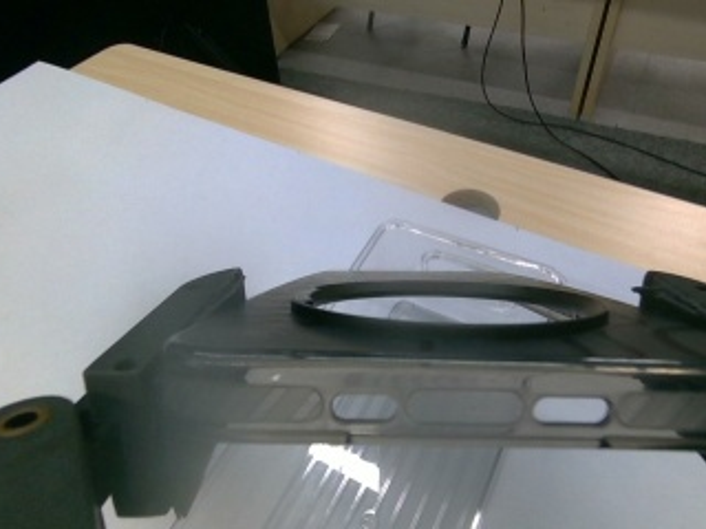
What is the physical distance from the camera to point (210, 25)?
4.841 ft

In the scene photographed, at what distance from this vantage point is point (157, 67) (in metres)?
0.60

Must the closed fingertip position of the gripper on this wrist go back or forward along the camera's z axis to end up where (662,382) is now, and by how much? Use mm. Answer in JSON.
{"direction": "back", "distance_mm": 51}

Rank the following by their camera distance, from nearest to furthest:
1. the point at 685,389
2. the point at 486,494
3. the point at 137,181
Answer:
the point at 685,389 → the point at 486,494 → the point at 137,181

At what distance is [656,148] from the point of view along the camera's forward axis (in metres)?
1.37

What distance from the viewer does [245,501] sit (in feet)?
0.82

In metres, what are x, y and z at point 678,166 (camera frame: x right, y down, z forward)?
(0.953, -0.288, 1.315)

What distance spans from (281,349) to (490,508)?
0.690 feet

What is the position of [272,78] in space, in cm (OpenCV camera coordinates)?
(-25.0, -58.9, 153.7)

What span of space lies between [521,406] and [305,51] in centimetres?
214.5

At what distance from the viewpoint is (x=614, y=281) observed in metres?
0.30

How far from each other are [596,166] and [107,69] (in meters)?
1.27

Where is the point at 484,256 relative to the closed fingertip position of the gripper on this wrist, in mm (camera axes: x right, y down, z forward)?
(72, -11, 213)

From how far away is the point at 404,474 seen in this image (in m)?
0.25

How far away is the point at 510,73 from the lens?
169.2cm

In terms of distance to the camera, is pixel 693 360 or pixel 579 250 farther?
pixel 579 250

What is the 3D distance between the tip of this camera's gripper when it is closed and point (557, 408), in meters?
0.05

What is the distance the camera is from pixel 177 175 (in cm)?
42.8

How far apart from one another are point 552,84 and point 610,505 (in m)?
1.68

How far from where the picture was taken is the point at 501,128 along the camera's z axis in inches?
60.22

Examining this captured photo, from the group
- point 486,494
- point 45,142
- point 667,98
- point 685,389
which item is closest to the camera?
point 685,389

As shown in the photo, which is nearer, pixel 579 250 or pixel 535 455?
pixel 535 455

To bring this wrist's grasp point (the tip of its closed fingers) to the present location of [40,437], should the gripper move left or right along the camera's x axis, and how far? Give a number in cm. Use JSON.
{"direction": "left", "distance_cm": 5.8}

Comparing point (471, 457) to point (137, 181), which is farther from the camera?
point (137, 181)

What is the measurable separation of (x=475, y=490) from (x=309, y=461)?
87 millimetres

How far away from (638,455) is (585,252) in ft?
0.45

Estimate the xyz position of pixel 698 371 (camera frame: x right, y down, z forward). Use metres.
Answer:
(0.046, 0.014, 0.060)
